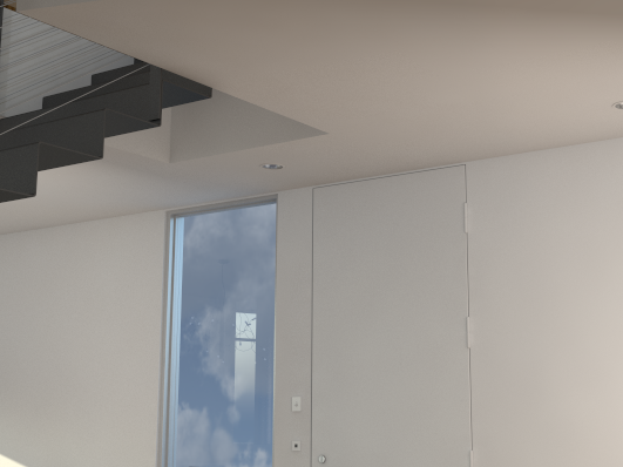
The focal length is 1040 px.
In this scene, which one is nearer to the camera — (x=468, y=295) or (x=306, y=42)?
(x=306, y=42)

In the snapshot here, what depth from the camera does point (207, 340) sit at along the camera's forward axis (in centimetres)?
573

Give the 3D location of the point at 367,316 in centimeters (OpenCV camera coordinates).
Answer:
(27, 40, 504)

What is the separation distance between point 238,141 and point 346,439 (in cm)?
151

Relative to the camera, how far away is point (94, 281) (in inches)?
245

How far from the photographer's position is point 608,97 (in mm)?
3853

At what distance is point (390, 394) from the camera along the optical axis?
4901mm

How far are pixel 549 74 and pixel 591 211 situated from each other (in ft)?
3.34

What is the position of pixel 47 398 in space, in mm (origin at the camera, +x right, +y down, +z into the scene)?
(-1528, 960, 6309)

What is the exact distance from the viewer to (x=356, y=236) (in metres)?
5.16

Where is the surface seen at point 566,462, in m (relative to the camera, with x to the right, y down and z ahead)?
(1.07, 0.97, 4.33)

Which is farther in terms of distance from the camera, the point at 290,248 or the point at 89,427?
the point at 89,427

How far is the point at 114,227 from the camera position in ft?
20.3

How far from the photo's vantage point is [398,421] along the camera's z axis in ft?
15.9

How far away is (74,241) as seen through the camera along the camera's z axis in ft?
20.9

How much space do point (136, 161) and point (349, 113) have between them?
4.09 feet

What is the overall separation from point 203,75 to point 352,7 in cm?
81

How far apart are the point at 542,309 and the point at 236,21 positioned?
2.05m

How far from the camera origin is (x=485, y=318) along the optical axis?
4661mm

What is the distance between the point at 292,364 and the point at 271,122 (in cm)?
133

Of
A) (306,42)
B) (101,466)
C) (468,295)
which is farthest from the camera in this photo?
(101,466)

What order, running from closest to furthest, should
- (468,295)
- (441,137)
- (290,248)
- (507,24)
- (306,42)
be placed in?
1. (507,24)
2. (306,42)
3. (441,137)
4. (468,295)
5. (290,248)

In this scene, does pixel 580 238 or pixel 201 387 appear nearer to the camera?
pixel 580 238
